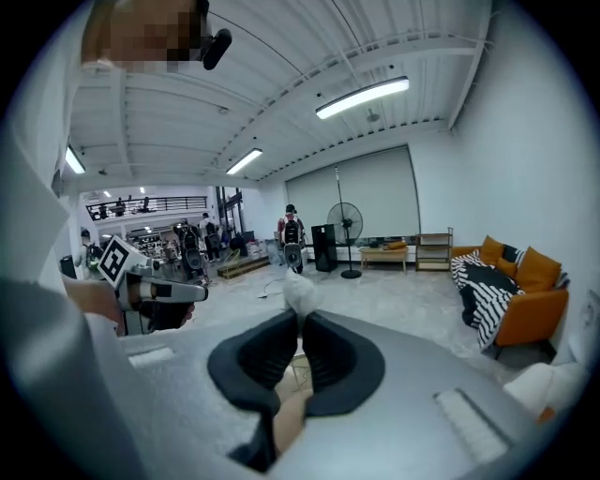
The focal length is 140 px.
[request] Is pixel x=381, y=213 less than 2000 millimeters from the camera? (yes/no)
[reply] No
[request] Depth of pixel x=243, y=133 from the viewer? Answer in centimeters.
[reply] 213.7
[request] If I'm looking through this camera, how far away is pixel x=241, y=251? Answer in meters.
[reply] 5.358
